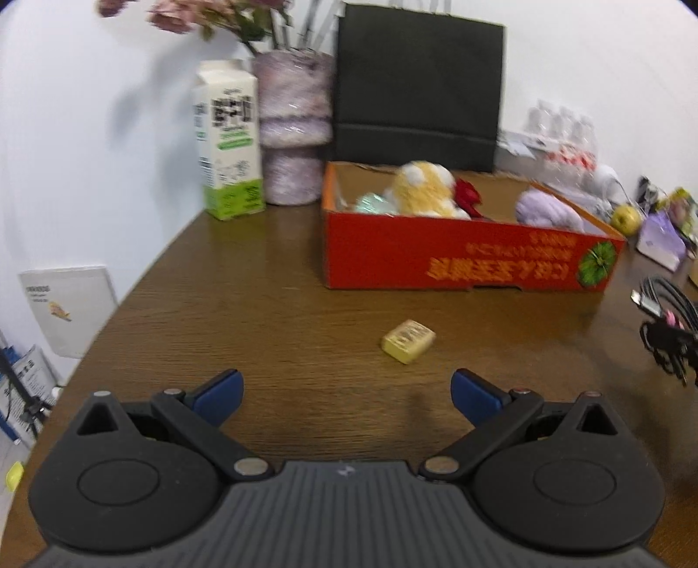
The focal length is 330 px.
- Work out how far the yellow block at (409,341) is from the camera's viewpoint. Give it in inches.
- 8.3 inches
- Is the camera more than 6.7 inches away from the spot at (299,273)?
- Yes
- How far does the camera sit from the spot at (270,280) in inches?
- 11.6 inches
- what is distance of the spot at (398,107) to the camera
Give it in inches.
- 16.2 inches
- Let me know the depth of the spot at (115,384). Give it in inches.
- 6.9 inches
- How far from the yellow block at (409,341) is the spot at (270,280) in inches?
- 5.8 inches
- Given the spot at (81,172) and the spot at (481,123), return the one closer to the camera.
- The spot at (481,123)
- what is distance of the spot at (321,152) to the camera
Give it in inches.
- 18.1 inches
